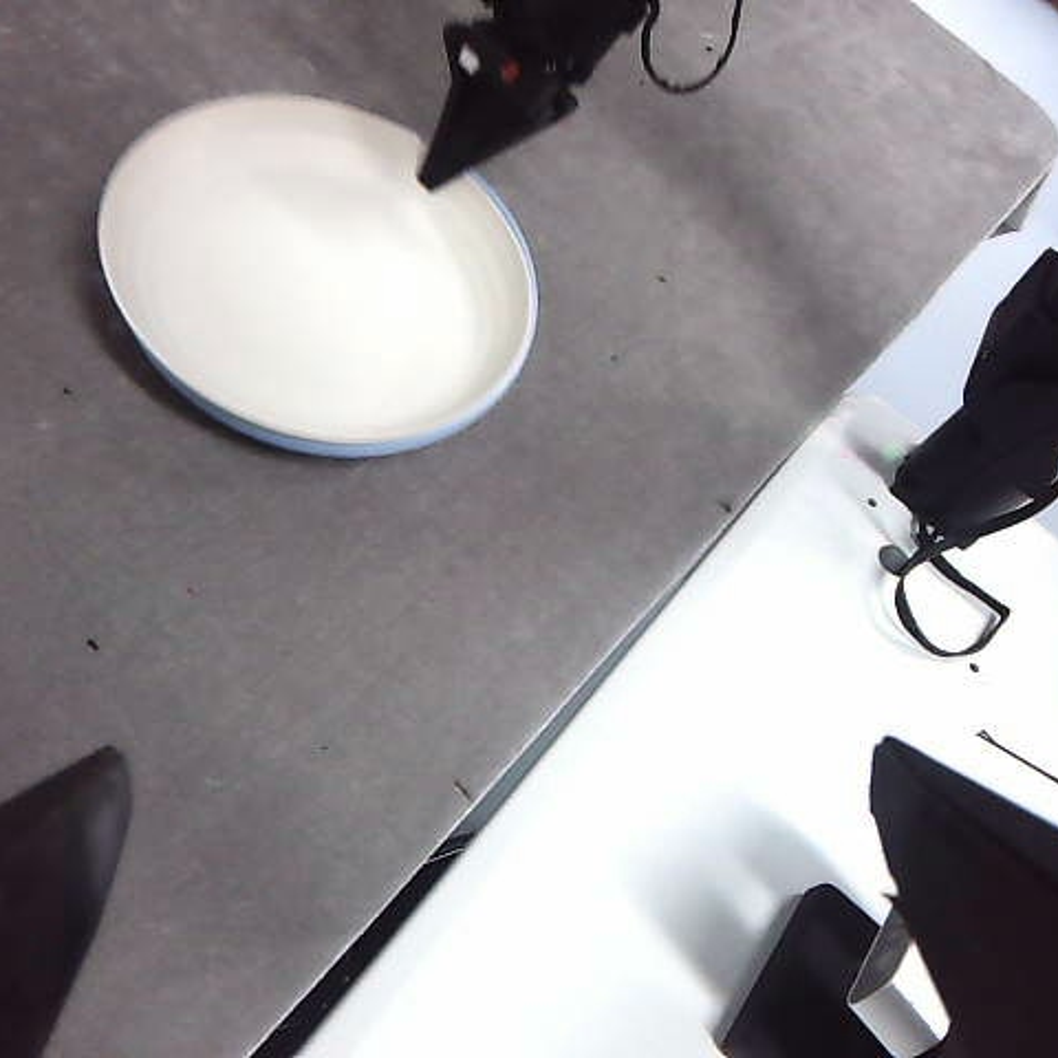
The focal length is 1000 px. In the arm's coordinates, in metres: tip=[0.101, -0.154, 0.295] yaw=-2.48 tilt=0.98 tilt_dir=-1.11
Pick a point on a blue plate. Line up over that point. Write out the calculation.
Blue plate: pixel (311, 439)
Where the gripper would land: (285, 1053)
Offset right in the picture ~ -0.019 m, after correcting for the viewing angle (in raw pixels, the point is right of the landing spot)
Offset up in the picture ~ 0.244 m
Picture right, in the arm's axes = (cos(yaw), sin(yaw)) = (cos(-2.48), sin(-2.48)) = (-0.789, -0.614)
Picture up, in the arm's axes = (-sin(yaw), cos(yaw)) = (0.614, -0.789)
Move = offset right * picture right + offset up * picture up = -0.019 * (-0.789, -0.614) + 0.244 * (0.614, -0.789) = (0.165, -0.181) m
Goal = tip + move = (0.101, -0.154) + (0.165, -0.181) = (0.266, -0.335) m
Distance to move = sqrt(0.165**2 + (-0.181)**2) = 0.245 m
Lined up before the move (within 0.02 m)? 0.245 >= 0.02, so no
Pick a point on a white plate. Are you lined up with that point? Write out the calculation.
White plate: pixel (303, 265)
Where the gripper would land: (285, 1053)
Offset right in the picture ~ -0.034 m
Offset up in the picture ~ 0.357 m
Picture right, in the arm's axes = (cos(yaw), sin(yaw)) = (cos(-2.48), sin(-2.48)) = (-0.789, -0.614)
Picture up, in the arm's axes = (-sin(yaw), cos(yaw)) = (0.614, -0.789)
Move = offset right * picture right + offset up * picture up = -0.034 * (-0.789, -0.614) + 0.357 * (0.614, -0.789) = (0.246, -0.261) m
Goal = tip + move = (0.101, -0.154) + (0.246, -0.261) = (0.347, -0.415) m
Distance to move = sqrt(0.246**2 + (-0.261)**2) = 0.359 m
Lined up (within 0.02 m)? 0.359 >= 0.02, so no
